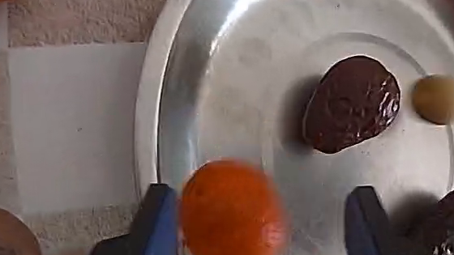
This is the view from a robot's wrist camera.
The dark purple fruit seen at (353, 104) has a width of 4.5 centimetres.
